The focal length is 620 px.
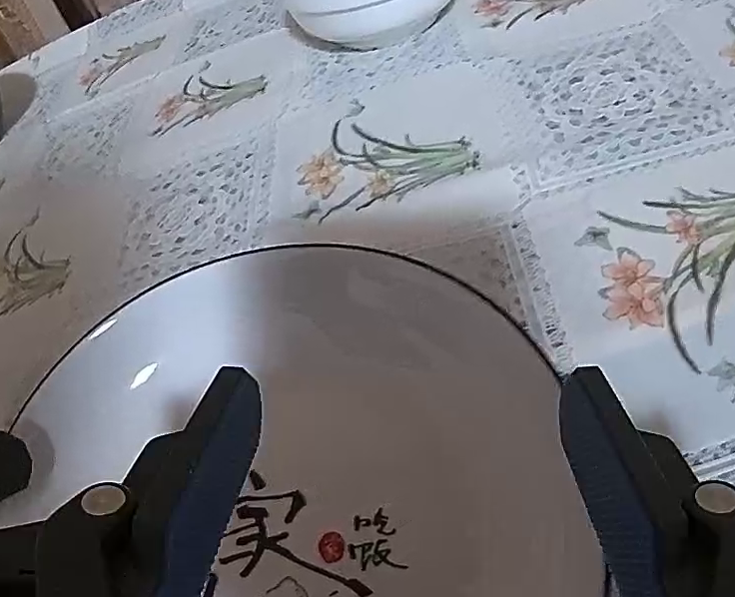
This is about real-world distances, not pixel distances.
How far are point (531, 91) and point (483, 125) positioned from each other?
0.030m

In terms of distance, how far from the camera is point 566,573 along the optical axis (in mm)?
115

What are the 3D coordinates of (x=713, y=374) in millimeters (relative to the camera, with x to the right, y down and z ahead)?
(96, 24, 153)

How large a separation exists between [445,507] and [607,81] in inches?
7.57

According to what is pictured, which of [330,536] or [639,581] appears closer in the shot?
[639,581]

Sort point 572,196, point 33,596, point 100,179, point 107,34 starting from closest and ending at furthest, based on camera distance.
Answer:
point 33,596, point 572,196, point 100,179, point 107,34

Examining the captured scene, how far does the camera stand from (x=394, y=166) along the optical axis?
248 mm

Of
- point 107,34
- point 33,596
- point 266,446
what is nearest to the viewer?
point 33,596

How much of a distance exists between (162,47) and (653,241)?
38.3cm

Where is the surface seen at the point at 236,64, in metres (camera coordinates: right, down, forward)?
(-0.083, -0.142, 0.356)

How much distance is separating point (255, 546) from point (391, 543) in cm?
3.9

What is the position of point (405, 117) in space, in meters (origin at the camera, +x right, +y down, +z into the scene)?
(0.017, -0.081, 0.267)

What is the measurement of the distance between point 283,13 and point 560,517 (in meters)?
0.372

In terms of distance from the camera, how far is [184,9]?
1.465 ft

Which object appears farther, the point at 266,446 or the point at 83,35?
the point at 83,35

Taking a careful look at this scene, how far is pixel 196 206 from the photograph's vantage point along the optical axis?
0.903 feet

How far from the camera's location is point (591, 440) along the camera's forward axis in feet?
0.317

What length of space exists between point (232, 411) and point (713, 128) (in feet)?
0.669

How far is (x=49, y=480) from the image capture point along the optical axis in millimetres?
169

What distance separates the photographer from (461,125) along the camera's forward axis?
0.826 ft

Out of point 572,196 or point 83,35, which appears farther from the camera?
point 83,35

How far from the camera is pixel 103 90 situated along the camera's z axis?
40.5cm

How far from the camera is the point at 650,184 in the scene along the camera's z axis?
0.200 meters
